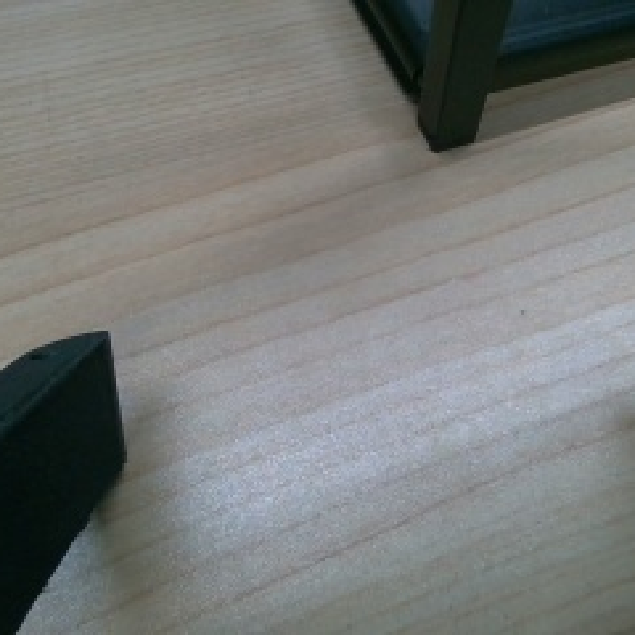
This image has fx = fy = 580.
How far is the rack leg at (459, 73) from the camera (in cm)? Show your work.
True size ≈ 1.1 cm
Edge pixels: (424, 67), (489, 79)
Apparent size = √((489 - 424)² + (79 - 67)²) = 66 px
Distance from the camera = focal length · true size / apparent size = 580 · 1.1 / 66 = 9.7 cm
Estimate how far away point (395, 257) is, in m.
0.10
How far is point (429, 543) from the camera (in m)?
0.08
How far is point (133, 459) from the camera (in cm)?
8.1
